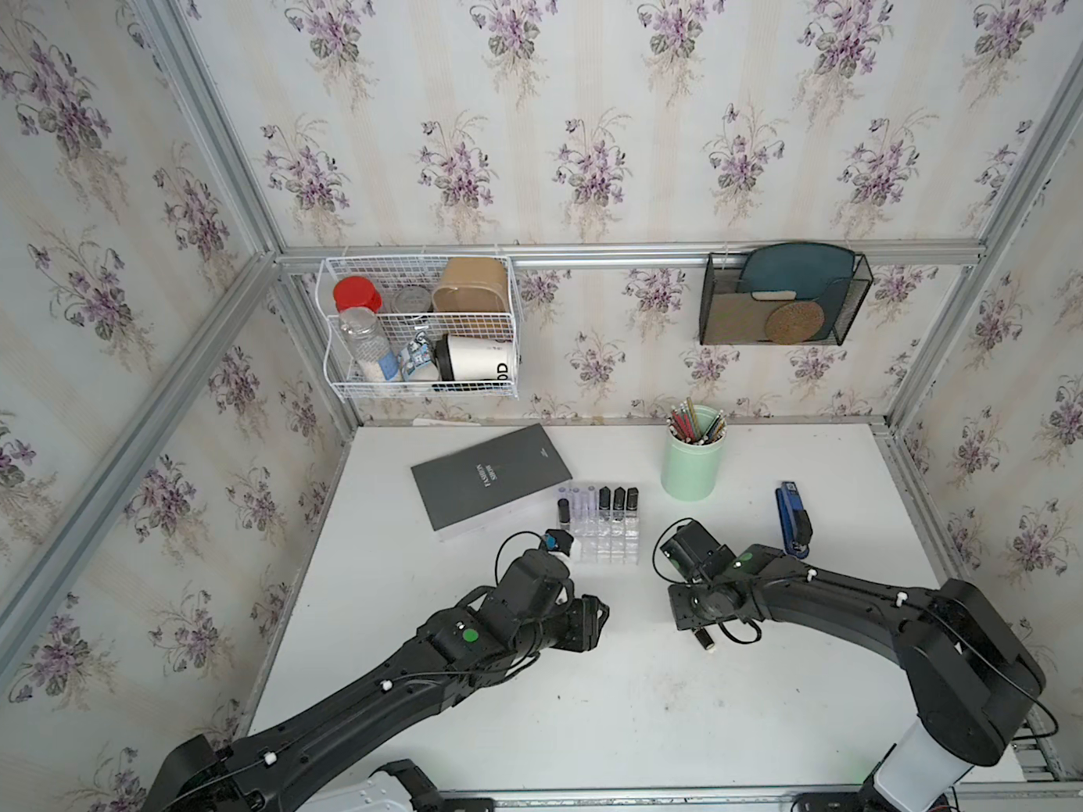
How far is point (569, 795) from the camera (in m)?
0.787
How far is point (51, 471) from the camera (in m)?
0.599
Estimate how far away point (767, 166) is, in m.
0.893
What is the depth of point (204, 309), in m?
0.825
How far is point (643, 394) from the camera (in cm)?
122.6
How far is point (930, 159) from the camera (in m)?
0.877
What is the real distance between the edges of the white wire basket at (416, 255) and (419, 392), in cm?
22.5
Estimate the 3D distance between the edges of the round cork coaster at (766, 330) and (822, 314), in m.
0.096
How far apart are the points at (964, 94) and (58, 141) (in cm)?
112.6
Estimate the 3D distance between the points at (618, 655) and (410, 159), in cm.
83.1
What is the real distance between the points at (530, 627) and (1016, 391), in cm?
86.8
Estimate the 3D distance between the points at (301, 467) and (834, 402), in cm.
110.6
